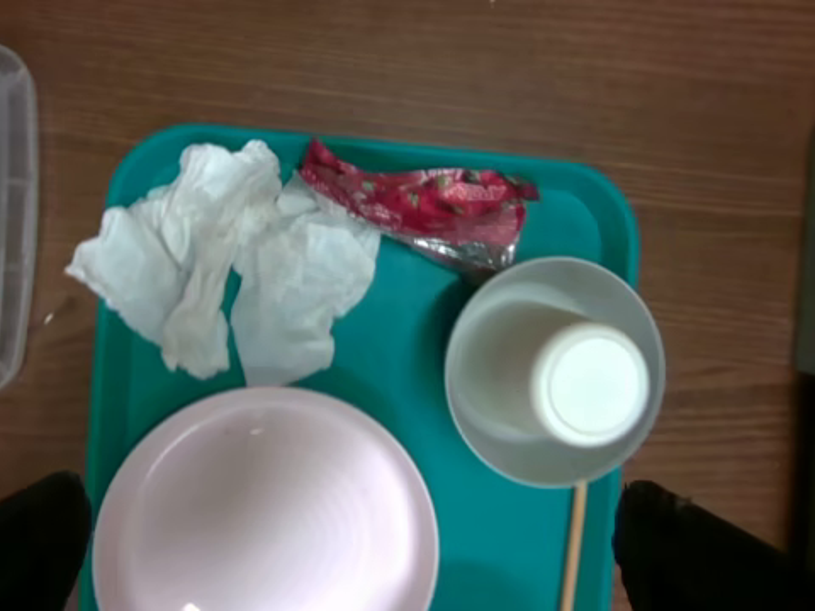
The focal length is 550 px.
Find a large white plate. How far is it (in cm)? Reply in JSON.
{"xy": [269, 516], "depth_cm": 31.1}
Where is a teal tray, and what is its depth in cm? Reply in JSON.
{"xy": [501, 518], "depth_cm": 33.3}
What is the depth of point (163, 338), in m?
0.30
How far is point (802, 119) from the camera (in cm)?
35.0
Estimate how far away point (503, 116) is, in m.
0.33
